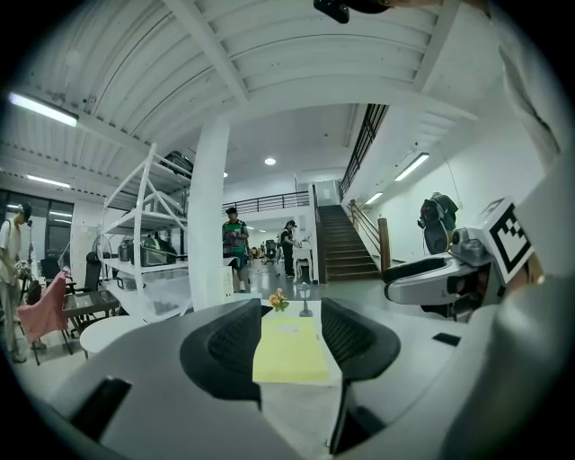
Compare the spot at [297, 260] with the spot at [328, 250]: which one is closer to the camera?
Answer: The spot at [297, 260].
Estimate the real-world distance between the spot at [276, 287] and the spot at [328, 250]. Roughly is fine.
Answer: 176 cm.
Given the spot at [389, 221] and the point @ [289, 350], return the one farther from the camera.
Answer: The spot at [389, 221].
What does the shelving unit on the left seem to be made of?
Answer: White-painted metal
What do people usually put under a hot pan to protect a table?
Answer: A trivet
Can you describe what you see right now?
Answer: I see a large, bright indoor space with white shelving, a staircase and a few people in the background, with a yellow item between dark gripper parts up close.
